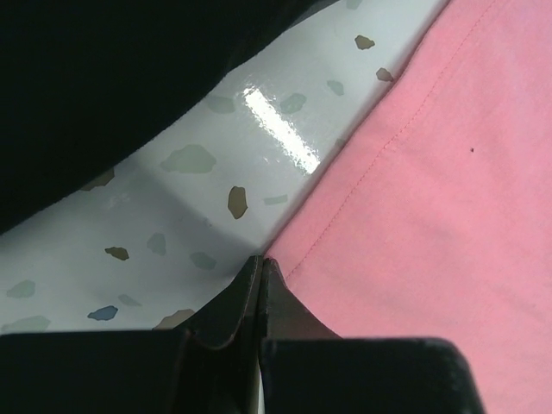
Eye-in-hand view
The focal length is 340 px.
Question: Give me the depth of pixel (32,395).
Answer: Estimated at 3.0 cm.

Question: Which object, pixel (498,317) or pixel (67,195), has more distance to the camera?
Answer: pixel (498,317)

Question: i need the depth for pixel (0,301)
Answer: Somewhere near 12.5 cm.

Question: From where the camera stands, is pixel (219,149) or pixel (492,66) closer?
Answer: That would be pixel (219,149).

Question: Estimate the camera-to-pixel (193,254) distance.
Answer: Roughly 14.2 cm.

